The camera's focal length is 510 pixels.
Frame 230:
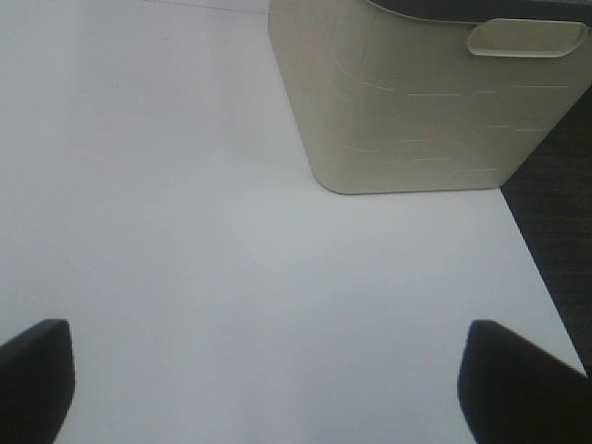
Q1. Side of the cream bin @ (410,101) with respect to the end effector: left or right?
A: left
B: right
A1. B

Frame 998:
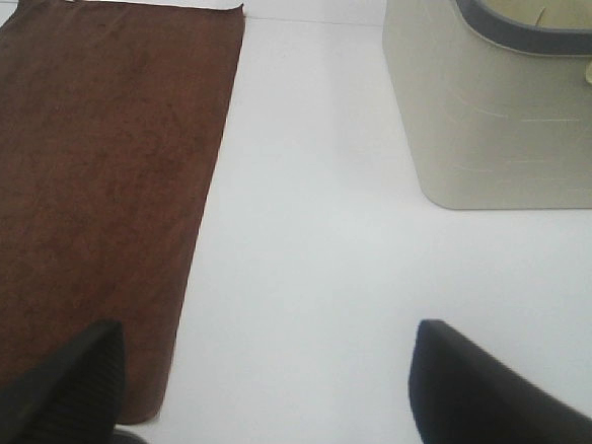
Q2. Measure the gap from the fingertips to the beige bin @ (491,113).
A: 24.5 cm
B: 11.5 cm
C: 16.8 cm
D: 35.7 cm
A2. D

